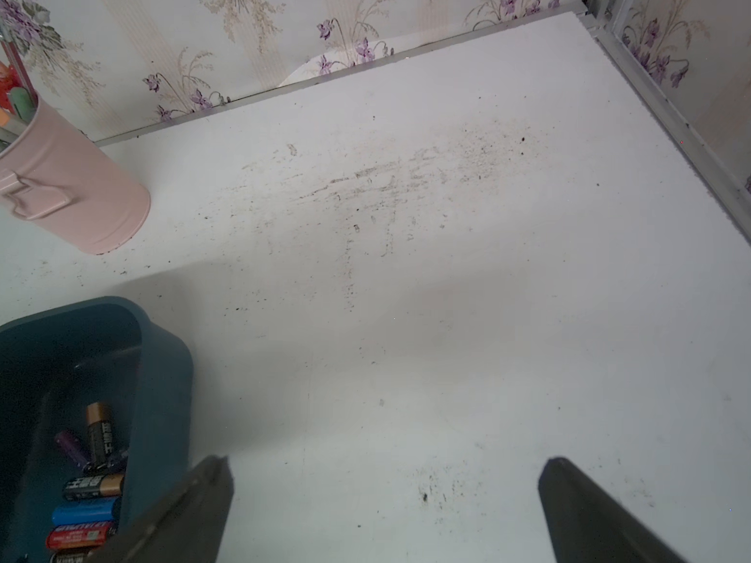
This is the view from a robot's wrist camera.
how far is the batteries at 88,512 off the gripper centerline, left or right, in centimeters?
Roughly 20.5 centimeters left for the batteries at 88,512.

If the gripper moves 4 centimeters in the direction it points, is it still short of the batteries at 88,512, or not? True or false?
True

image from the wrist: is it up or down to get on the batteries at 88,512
Down, as the camera sees it.

